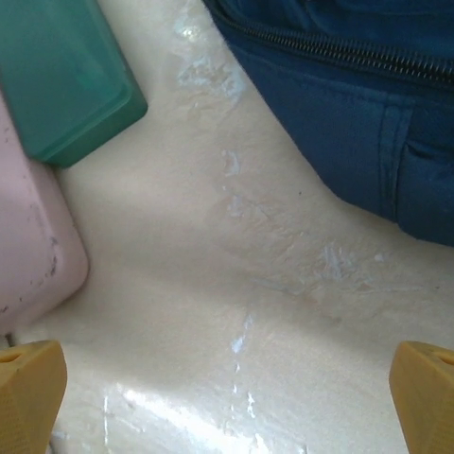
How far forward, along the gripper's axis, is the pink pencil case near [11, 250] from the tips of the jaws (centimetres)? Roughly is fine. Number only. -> 10
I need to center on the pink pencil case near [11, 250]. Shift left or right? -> left
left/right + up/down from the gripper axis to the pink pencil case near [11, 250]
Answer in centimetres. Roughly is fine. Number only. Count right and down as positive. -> -11, 2
